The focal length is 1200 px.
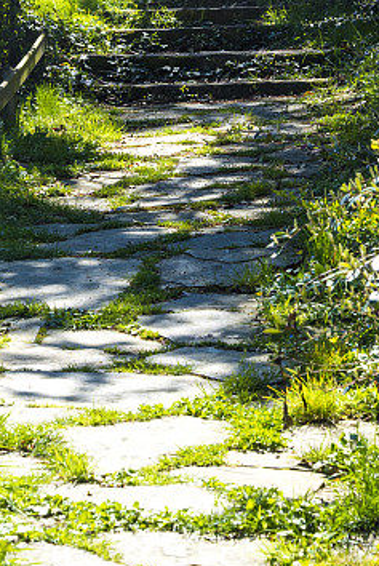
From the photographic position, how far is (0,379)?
15.7ft

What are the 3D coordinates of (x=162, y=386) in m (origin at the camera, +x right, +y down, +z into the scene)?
(-0.11, 0.40, 4.76)

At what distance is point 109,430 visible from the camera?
4215 mm

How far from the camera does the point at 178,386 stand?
475cm

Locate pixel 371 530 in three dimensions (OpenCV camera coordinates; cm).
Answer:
(51, 68, 338)

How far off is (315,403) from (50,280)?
2470 mm

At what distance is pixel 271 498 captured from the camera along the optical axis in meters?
3.54

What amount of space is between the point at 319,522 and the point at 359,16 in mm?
8679

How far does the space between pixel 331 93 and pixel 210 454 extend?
7217mm

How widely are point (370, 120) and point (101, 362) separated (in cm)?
448

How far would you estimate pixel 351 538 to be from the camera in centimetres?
334

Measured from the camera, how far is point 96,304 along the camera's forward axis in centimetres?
594

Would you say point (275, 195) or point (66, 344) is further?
point (275, 195)

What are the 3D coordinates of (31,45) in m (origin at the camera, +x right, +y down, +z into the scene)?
(-1.51, -2.26, 11.30)

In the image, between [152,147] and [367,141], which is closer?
[367,141]

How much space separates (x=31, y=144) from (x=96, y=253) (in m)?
3.05

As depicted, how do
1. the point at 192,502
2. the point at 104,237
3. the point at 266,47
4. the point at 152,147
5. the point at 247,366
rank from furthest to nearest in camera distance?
the point at 266,47
the point at 152,147
the point at 104,237
the point at 247,366
the point at 192,502

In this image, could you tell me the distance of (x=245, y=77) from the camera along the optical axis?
11.8 meters

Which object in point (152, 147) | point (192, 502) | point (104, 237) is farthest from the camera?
point (152, 147)

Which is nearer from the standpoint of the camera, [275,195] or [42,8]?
[275,195]

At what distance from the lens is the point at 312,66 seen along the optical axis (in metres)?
11.7

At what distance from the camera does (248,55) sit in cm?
1206

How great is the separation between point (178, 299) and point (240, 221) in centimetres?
152
